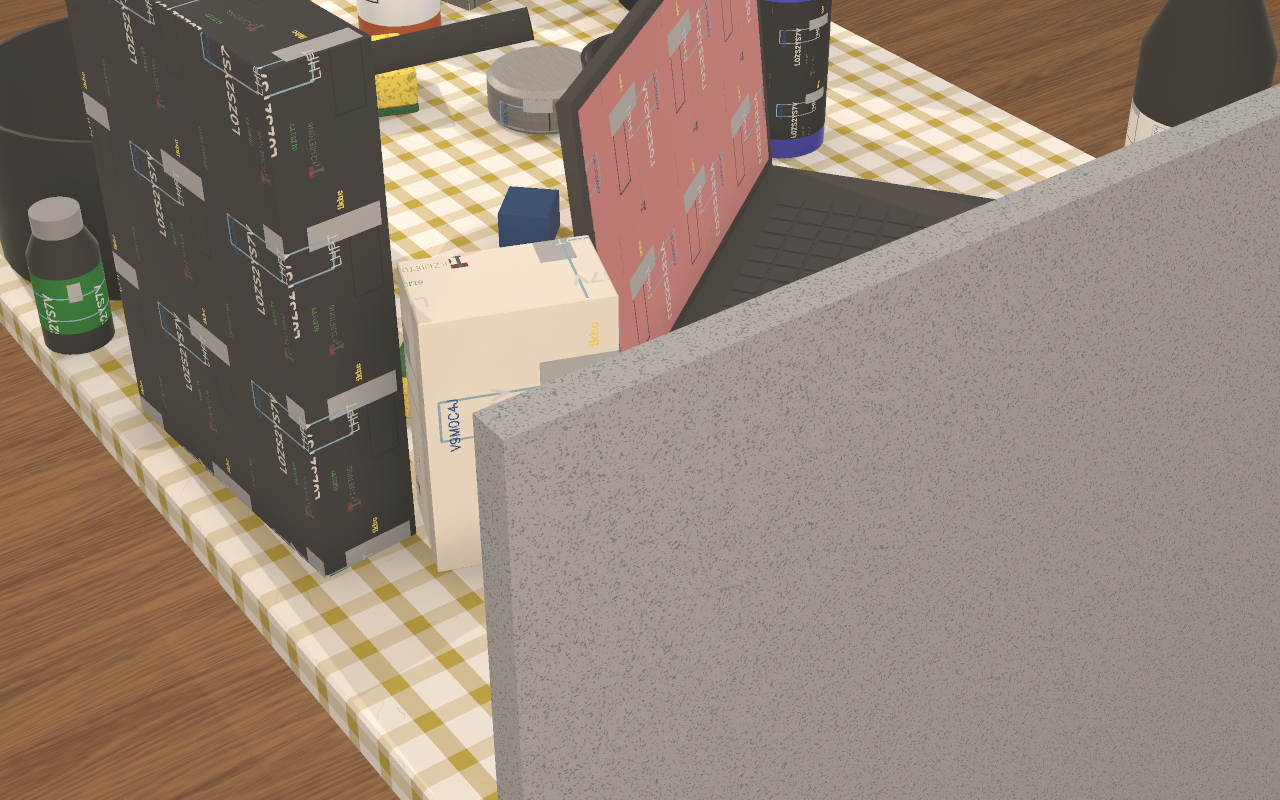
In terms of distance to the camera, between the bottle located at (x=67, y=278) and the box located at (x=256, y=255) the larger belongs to the bottle.
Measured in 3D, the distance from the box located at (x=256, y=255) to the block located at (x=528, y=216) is 0.37 metres.
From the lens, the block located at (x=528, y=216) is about 1.26 metres away.
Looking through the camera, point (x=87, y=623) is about 2.05 metres away.
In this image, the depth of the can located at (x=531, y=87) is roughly 1.40 metres.
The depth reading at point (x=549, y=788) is 0.77 metres.
